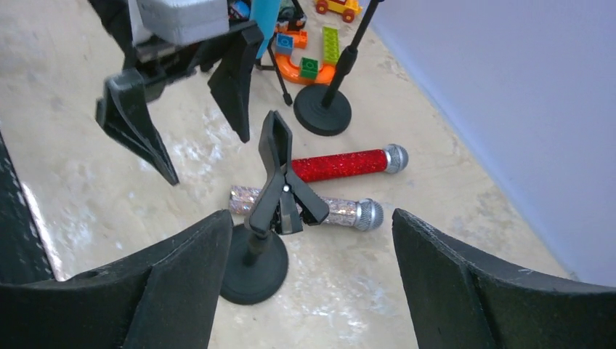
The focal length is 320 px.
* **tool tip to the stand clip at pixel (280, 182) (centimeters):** 5.9
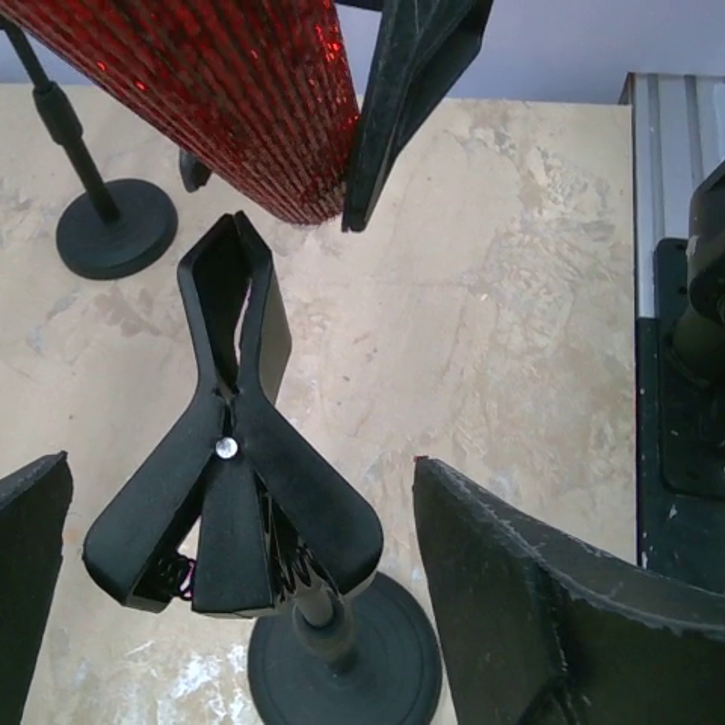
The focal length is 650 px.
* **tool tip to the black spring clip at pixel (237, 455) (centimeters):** 3.7
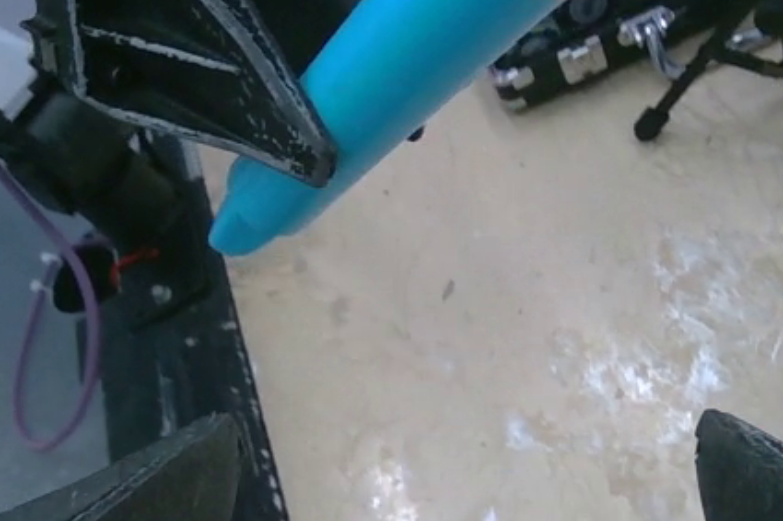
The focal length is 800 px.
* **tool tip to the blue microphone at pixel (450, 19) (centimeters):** 10.1
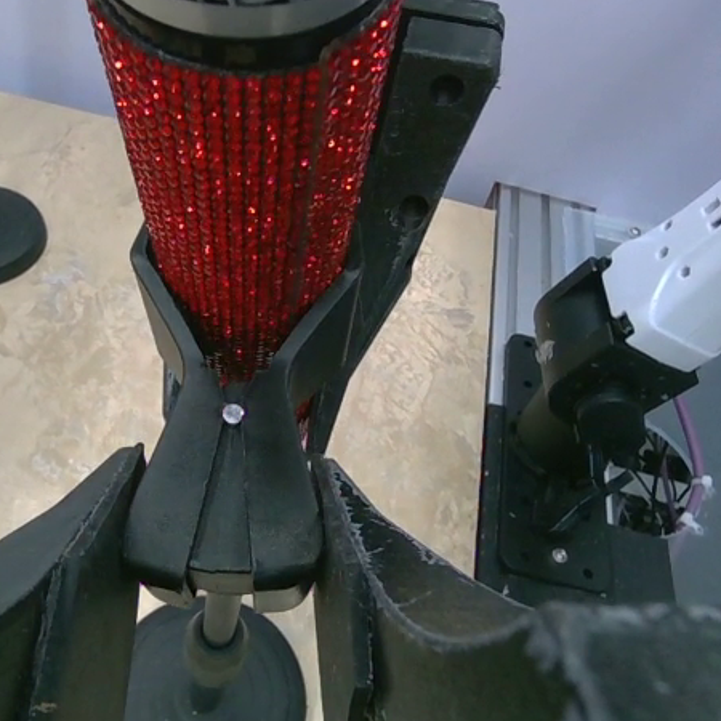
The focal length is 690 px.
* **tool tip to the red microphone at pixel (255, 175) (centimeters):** 6.6
